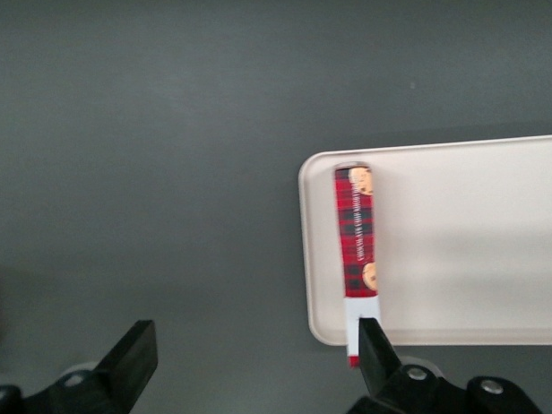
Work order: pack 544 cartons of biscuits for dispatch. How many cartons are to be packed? 544 cartons
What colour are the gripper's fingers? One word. Black
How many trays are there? There is one tray.
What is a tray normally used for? It is used for holding or carrying items.
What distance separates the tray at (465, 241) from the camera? 42.2 cm
